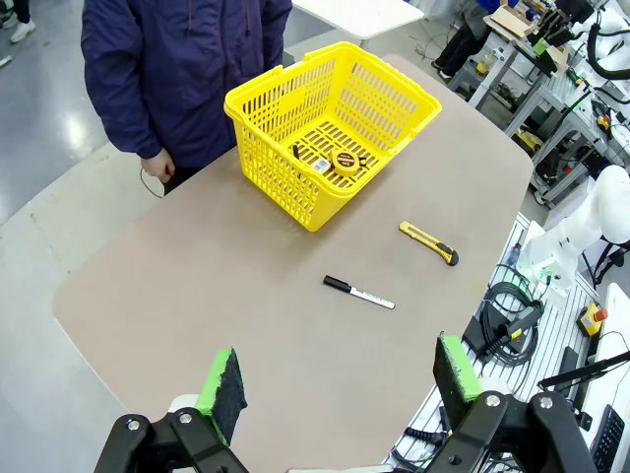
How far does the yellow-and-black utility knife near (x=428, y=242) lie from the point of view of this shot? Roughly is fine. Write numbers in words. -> Seventy-one centimetres
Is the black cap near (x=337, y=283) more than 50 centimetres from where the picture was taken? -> Yes
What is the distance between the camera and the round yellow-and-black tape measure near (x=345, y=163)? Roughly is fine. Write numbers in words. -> Seventy-four centimetres
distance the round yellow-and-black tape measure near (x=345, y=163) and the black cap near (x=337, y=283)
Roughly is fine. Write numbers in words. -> Twenty-seven centimetres
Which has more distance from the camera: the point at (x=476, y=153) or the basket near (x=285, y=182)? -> The point at (x=476, y=153)
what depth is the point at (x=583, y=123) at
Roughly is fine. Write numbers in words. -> One hundred fifty-four centimetres
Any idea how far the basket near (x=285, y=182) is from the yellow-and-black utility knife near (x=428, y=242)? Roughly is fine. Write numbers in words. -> Thirty-three centimetres
